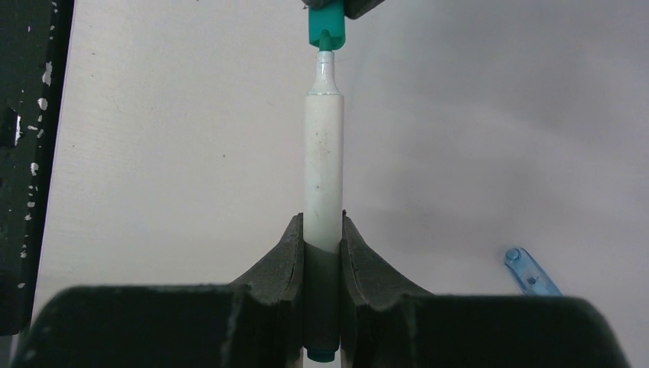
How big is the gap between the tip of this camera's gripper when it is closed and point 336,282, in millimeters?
46

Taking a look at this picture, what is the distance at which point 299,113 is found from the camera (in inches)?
7.79

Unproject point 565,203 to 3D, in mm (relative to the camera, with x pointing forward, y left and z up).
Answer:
(283, -206, -17)

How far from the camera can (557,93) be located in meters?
0.25

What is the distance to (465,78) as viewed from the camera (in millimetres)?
223

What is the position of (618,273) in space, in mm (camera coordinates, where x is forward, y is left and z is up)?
(333, -297, -91)

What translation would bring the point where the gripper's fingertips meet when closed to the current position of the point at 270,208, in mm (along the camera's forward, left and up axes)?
(60, 34, 1)

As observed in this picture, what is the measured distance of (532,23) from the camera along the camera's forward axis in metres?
0.23

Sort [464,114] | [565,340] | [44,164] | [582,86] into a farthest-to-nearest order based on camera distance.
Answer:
[582,86] → [464,114] → [44,164] → [565,340]

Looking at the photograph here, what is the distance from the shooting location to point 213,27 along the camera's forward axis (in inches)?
6.82

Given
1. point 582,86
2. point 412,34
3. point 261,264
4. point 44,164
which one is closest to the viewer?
point 261,264

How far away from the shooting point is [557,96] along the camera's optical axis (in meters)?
0.25

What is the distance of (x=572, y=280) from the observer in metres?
0.32

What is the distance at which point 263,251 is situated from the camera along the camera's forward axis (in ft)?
0.71

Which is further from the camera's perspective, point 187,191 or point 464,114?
point 464,114

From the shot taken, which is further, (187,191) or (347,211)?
(347,211)

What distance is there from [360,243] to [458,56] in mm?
168

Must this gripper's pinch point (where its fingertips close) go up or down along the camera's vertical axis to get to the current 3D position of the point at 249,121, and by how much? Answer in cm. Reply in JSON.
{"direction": "up", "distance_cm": 5.3}

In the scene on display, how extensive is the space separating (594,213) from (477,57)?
0.20 metres

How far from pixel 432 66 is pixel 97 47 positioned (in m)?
0.19

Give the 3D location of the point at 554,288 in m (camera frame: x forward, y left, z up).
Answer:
(0.297, -0.207, -0.095)

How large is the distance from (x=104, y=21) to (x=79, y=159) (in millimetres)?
71

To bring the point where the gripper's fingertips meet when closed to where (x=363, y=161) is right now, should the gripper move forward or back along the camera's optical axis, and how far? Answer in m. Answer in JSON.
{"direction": "forward", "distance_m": 0.069}

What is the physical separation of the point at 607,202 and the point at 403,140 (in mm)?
224

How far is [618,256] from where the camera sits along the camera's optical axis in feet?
1.07

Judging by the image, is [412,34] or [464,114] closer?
[412,34]

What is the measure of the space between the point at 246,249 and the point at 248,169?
0.172 ft
